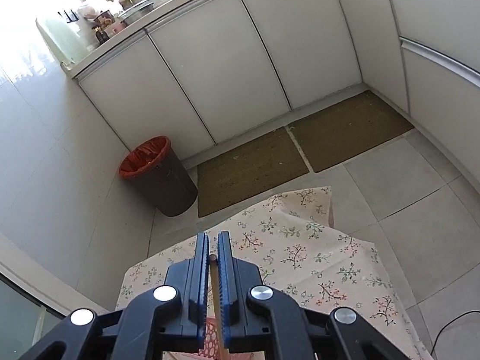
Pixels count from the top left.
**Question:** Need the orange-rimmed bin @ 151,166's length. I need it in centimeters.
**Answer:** ~36.6 cm

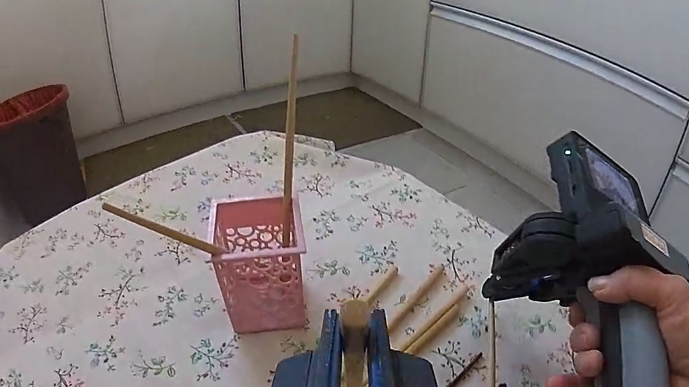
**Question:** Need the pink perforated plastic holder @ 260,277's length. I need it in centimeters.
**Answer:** ~11.9 cm

